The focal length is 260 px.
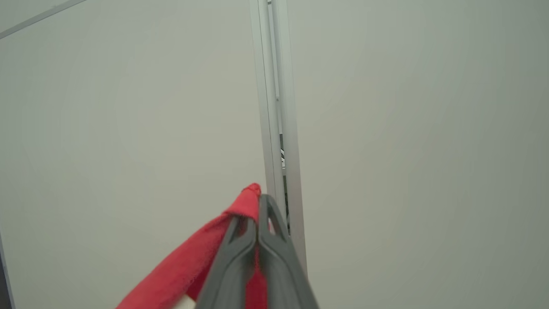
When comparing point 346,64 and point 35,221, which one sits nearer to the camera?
point 346,64

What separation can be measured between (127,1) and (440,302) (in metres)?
0.940

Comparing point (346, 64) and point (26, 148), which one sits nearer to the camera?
point (346, 64)

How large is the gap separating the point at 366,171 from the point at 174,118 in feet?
1.453

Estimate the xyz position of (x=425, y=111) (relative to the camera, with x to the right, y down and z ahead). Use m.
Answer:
(0.270, -0.076, 0.488)

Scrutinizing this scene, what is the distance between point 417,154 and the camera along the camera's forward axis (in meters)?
0.493

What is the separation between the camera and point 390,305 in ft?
1.616

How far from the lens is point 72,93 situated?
0.672 m

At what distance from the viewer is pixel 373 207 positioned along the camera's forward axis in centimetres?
51.3

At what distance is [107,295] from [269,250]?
2.806 ft

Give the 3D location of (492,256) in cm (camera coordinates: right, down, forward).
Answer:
(38.1, 17.7, 44.9)

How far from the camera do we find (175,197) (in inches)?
23.79

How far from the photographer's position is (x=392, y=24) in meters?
0.502

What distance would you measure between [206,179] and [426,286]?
49.8cm

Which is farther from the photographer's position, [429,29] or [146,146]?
[146,146]

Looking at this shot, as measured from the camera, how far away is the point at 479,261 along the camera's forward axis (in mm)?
454

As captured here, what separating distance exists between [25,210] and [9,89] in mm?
364

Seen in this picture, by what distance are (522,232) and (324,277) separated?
1.161 ft

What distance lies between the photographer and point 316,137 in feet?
1.781

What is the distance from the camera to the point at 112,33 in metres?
0.636

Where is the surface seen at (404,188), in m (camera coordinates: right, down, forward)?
(0.243, 0.066, 0.498)
